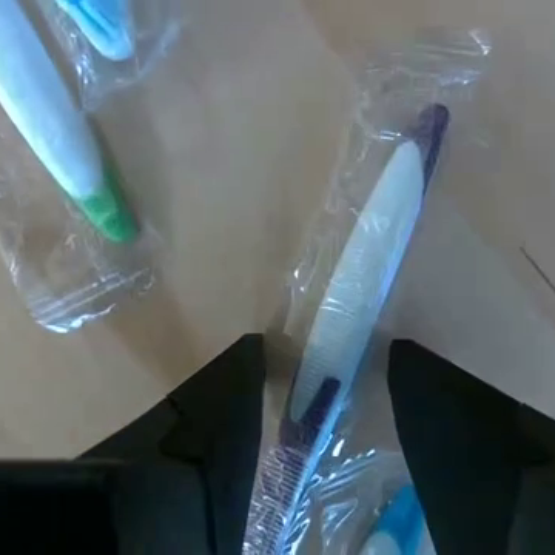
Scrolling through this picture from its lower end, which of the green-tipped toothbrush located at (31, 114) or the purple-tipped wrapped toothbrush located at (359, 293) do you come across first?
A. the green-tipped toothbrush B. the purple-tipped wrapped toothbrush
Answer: B
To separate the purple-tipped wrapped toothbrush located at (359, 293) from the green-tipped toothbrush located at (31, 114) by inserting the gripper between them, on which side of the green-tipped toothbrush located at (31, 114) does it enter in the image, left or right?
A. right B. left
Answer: A
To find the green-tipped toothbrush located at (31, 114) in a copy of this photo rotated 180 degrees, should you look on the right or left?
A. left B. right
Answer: B
